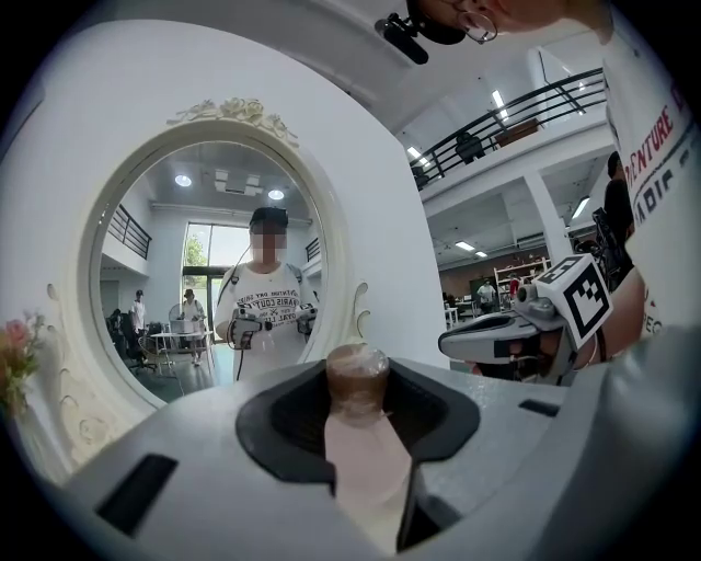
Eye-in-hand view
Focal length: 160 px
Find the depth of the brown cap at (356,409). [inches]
Approx. 3.0 inches.
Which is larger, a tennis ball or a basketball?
A basketball
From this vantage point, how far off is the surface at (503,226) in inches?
Approx. 110.2 inches.
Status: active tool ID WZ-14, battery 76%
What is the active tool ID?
The active tool ID is WZ-14.
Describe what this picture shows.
A gripper holds a small object with a brown top in front of a decorative mirror, which reflects a person in a cap inside a large room.
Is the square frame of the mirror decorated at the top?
Yes, but the frame is rounded, not square
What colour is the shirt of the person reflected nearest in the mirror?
White
